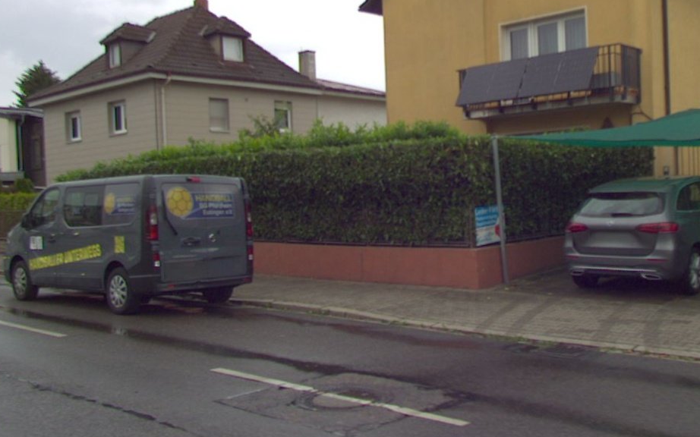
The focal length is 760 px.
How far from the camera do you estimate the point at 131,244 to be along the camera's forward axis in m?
10.8

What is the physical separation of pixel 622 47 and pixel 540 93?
2.37 meters

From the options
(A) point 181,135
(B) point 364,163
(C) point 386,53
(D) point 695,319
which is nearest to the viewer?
(D) point 695,319

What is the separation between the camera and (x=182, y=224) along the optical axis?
10.9m

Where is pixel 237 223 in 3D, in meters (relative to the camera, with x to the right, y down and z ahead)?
(-1.68, 0.07, 11.56)

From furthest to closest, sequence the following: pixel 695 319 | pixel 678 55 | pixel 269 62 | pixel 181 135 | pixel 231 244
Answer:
1. pixel 269 62
2. pixel 181 135
3. pixel 678 55
4. pixel 231 244
5. pixel 695 319

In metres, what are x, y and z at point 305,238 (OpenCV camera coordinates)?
(-0.82, 0.36, 14.37)

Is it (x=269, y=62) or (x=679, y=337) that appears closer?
(x=679, y=337)

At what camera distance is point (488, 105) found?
1723 centimetres

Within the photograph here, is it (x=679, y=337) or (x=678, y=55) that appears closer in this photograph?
(x=679, y=337)

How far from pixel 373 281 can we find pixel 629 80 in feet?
24.8

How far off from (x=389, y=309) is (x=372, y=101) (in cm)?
2673

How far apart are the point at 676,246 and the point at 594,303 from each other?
134 centimetres

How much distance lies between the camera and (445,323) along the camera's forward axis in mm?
9660

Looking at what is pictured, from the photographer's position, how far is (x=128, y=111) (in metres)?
30.3

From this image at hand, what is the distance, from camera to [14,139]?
48.1m

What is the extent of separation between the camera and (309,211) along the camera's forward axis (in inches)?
562

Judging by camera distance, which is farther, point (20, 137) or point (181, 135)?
point (20, 137)

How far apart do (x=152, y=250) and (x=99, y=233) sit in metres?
1.27

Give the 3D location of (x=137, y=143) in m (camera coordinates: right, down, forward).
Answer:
(-8.19, -2.82, 29.93)

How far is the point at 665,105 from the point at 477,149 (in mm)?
7334

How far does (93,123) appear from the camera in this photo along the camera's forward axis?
32324 mm

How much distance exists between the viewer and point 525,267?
488 inches
